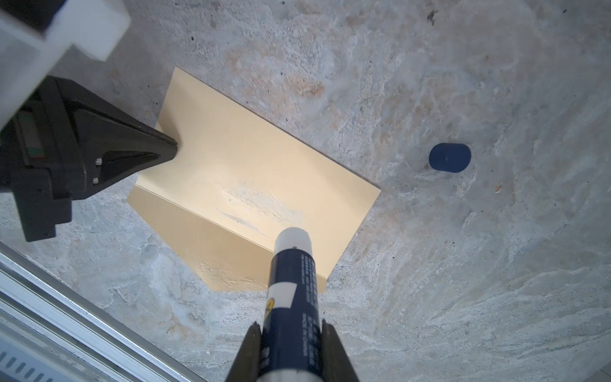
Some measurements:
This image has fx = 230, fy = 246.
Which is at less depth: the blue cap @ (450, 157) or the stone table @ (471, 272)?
The blue cap.

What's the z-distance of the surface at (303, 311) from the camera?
About 0.089 m.

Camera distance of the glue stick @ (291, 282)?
About 0.099 m.

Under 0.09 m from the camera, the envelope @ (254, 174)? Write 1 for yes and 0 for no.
0

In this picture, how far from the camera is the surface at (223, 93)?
About 0.209 m.

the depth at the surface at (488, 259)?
About 0.275 m.

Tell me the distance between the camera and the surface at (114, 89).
About 0.197 m.

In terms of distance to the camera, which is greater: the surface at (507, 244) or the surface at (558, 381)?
The surface at (558, 381).

